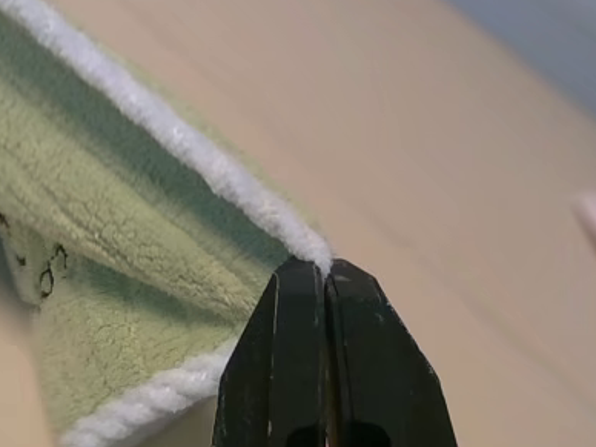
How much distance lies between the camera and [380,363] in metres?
0.090

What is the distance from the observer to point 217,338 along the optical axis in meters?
0.148

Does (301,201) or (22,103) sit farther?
(301,201)

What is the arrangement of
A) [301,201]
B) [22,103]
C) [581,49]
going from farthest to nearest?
[581,49] > [301,201] > [22,103]

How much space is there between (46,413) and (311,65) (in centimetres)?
37.9

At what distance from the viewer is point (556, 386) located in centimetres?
37.5

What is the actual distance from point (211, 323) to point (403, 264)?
0.233 meters

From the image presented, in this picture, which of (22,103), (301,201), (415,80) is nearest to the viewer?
(22,103)

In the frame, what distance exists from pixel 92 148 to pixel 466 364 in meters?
0.252

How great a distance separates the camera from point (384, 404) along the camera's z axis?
0.271ft

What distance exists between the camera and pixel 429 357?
320mm

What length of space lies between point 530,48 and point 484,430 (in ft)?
2.299

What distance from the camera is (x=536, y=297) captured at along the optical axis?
0.446 meters

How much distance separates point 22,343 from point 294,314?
129 mm

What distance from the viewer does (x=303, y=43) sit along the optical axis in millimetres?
521

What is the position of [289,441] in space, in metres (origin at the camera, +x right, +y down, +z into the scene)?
(-0.001, 0.028, 0.077)

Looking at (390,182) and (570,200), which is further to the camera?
(570,200)

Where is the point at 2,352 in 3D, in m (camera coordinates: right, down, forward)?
(-0.093, 0.041, 0.185)

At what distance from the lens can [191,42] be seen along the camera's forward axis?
0.405 m

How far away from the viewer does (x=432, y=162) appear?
50.6cm

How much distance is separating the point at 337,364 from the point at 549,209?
1.811 ft

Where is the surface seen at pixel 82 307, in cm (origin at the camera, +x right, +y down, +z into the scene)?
(-6.1, 2.4, 16.8)
